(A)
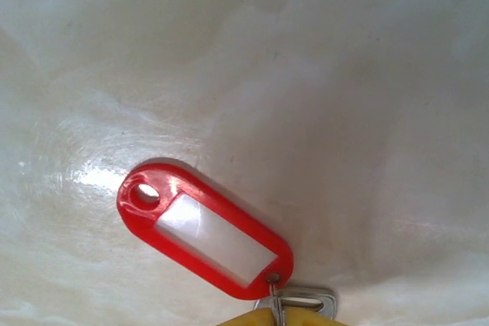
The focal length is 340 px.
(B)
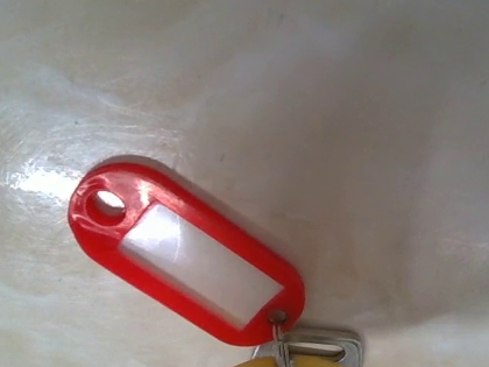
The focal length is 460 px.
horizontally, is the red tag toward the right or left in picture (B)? left
